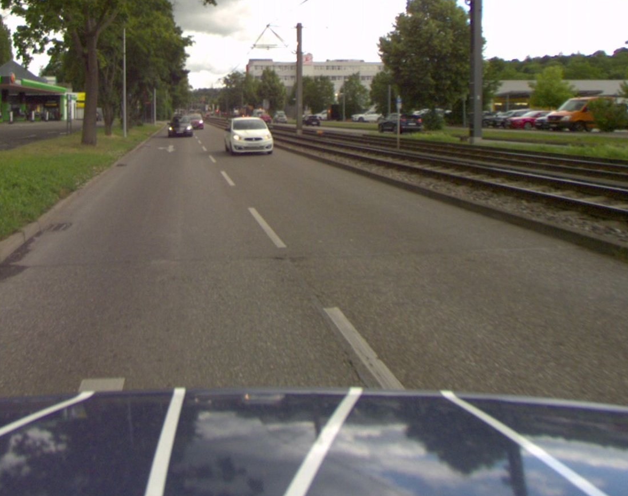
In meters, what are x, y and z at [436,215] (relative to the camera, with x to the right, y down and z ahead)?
(1.88, -0.60, 9.48)

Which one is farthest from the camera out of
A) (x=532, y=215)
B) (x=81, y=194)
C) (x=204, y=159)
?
(x=204, y=159)

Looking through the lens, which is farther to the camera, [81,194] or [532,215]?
[81,194]

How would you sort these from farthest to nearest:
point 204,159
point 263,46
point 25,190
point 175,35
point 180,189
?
point 175,35 > point 263,46 > point 204,159 > point 180,189 > point 25,190

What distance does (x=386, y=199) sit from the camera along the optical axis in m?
10.8

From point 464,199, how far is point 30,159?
11371mm

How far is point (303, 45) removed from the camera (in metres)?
33.2

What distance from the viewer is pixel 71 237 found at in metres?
7.28

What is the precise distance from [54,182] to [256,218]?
4.67 metres

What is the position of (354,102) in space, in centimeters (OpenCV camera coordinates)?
(552, -2122, 7803)

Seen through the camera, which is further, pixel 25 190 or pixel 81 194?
pixel 81 194

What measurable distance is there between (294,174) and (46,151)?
9.24 metres

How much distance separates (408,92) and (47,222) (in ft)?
135

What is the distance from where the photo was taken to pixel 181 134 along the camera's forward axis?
35.7m

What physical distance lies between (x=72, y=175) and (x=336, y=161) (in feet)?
28.3

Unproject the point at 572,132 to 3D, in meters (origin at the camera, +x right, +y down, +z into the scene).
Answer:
(15.68, -7.64, 37.34)

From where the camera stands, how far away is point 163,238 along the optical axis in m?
7.31

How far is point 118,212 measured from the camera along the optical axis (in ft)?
30.0

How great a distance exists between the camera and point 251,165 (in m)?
17.6

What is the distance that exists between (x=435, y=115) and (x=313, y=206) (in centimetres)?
3630

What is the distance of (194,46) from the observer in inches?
1337

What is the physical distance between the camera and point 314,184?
42.5 ft

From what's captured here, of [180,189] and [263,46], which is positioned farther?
[263,46]
